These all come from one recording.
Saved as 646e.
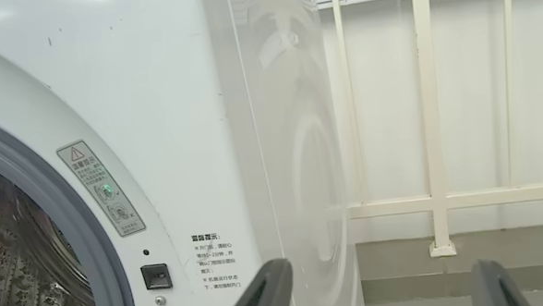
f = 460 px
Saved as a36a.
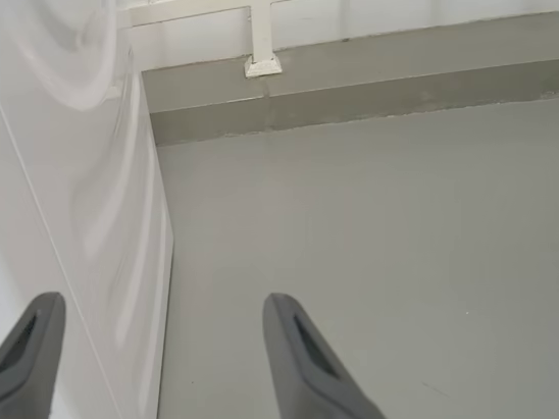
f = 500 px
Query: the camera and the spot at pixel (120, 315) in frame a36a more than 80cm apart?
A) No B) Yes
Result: A) No
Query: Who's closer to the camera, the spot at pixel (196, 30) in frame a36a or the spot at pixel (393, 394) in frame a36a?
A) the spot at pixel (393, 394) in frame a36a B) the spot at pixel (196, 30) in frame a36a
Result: A) the spot at pixel (393, 394) in frame a36a
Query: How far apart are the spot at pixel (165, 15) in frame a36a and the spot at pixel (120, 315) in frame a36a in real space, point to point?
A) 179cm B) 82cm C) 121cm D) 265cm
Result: B) 82cm
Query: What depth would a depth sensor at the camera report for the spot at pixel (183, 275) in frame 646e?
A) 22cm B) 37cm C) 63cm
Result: B) 37cm
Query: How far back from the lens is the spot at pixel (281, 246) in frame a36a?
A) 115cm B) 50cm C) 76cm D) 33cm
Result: C) 76cm
